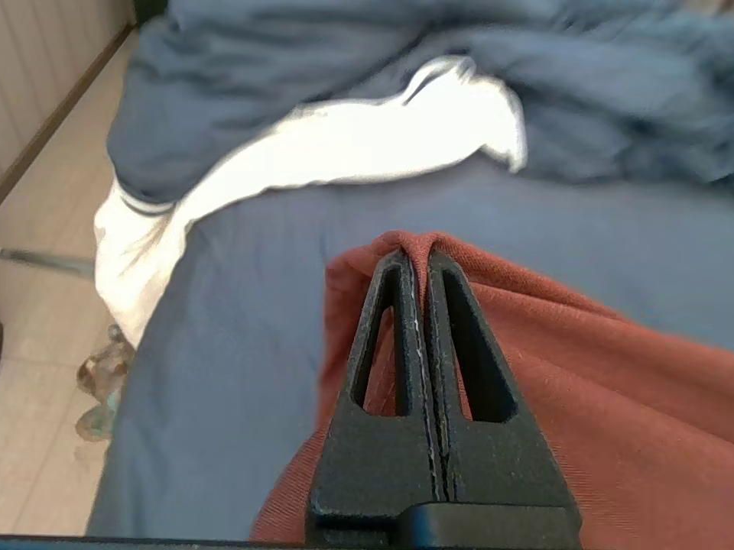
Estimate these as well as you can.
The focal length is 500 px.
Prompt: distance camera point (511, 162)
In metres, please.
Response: It's roughly 0.722 metres from the lens.

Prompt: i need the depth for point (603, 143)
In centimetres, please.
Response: About 73.4 centimetres.

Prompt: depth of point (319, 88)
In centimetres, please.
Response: About 63.4 centimetres from the camera.

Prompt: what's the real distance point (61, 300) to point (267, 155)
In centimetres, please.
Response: It's about 98.5 centimetres.

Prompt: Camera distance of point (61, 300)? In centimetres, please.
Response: About 129.8 centimetres.

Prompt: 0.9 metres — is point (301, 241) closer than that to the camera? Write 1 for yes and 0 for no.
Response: 1

